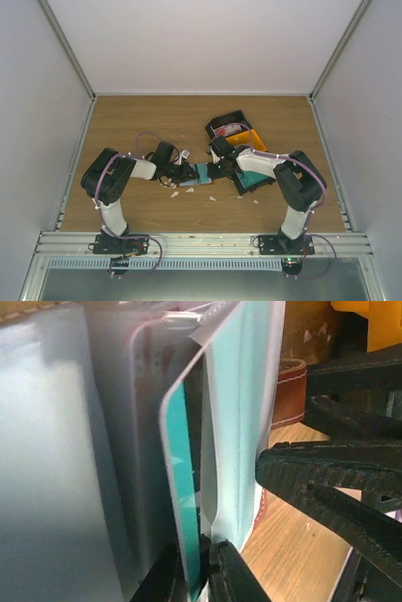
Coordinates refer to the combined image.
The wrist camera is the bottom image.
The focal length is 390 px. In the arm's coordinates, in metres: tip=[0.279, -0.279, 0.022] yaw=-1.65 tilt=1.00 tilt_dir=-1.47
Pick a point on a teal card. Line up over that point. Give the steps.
Teal card: pixel (179, 472)
Going straight down, the gripper lands at: (198, 566)
Offset right in the picture ≈ -0.015 m
Offset up in the picture ≈ 0.032 m
Picture right, in the arm's axes = (cos(yaw), sin(yaw)) = (cos(-1.65), sin(-1.65)) = (-0.079, -0.997)
Picture up, in the arm's axes = (-sin(yaw), cos(yaw)) = (0.997, -0.079)
Move = offset right × picture right + offset up × picture up = -0.015 × (-0.079, -0.997) + 0.032 × (0.997, -0.079) = (0.033, 0.012) m
Goal = tip + move = (0.279, -0.279) + (0.033, 0.012) = (0.312, -0.267) m
Length of the move = √(0.033² + 0.012²) = 0.035 m
Lined up to begin with (within 0.02 m)? 0.035 ≥ 0.02, so no
